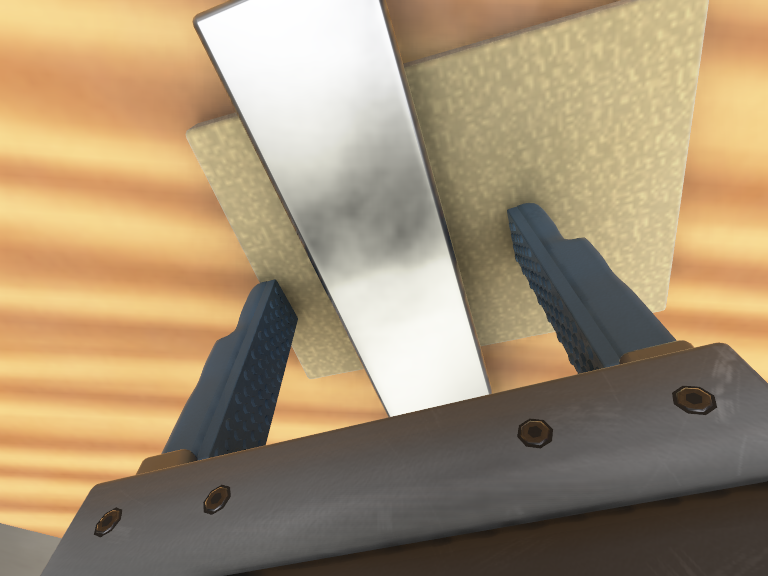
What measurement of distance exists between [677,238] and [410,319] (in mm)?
108

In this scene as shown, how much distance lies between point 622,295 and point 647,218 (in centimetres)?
6.9

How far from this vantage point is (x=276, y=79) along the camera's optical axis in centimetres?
10.3

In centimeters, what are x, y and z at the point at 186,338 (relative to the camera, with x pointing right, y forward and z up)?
(-8.7, 18.7, -2.2)

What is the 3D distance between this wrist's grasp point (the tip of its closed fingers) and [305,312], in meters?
0.040

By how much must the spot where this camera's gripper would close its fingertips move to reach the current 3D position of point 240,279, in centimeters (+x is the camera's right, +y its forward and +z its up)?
(-6.1, 1.6, -0.4)

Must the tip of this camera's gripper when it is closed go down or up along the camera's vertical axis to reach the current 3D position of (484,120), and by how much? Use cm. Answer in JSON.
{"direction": "up", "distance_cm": 4.3}

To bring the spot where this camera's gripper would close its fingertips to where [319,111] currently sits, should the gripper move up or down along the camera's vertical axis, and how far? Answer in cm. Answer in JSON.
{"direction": "up", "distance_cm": 3.7}

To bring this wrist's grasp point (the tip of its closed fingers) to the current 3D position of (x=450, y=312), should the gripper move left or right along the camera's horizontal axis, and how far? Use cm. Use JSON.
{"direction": "right", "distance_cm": 1.9}

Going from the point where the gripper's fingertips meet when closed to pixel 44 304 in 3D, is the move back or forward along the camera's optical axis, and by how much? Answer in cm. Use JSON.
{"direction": "forward", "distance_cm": 2.2}

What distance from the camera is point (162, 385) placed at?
203 millimetres

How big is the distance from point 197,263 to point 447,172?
10.2 centimetres

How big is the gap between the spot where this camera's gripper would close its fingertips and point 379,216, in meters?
0.034

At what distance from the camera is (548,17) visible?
0.121 meters

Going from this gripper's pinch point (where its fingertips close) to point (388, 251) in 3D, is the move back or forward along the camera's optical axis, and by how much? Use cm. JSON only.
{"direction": "back", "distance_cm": 2.4}

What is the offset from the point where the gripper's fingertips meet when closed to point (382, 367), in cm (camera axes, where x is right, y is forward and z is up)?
(-0.4, 0.3, -3.7)

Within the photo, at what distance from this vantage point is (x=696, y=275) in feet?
0.560

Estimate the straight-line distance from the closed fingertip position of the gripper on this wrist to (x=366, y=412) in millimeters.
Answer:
94

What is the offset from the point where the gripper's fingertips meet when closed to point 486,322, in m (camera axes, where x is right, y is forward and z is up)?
(0.037, 0.015, -0.021)

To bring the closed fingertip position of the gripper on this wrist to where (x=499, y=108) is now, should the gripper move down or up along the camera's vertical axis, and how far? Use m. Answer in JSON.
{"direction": "up", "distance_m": 0.045}
